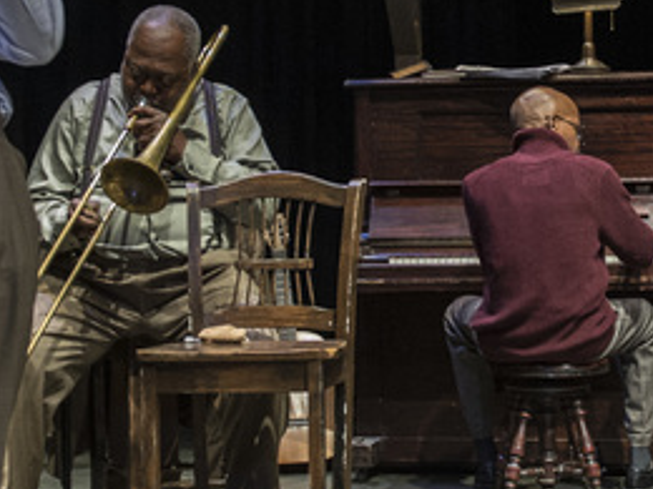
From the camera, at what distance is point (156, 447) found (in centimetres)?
363

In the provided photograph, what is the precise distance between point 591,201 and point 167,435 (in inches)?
59.3

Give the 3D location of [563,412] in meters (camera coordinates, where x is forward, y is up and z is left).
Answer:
(5.35, -0.58, -0.82)

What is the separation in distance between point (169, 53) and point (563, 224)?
4.44ft

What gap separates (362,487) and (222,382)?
221 centimetres

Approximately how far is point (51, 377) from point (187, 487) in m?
0.48

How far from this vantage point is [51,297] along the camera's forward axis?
4.41 meters

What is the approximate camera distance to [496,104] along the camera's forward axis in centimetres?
587

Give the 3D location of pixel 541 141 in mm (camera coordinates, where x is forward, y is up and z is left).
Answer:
(5008, 336, -702)

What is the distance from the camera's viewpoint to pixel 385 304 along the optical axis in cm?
592

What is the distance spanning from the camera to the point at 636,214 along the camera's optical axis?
5197mm

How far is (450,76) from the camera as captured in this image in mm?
5863

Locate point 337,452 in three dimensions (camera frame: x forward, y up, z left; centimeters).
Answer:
(388, -52, -3)

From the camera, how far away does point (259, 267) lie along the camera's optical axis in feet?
13.0

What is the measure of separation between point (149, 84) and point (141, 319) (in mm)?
678

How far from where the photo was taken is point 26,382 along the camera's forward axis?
4.16m

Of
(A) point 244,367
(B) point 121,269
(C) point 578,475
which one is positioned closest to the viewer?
(A) point 244,367

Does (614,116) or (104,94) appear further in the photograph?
(614,116)

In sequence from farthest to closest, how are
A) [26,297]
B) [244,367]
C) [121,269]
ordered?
1. [121,269]
2. [244,367]
3. [26,297]

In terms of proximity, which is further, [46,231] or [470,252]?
[470,252]

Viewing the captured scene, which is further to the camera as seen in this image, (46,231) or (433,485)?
(433,485)

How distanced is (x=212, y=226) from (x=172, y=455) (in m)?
0.67

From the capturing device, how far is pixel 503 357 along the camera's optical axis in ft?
16.1
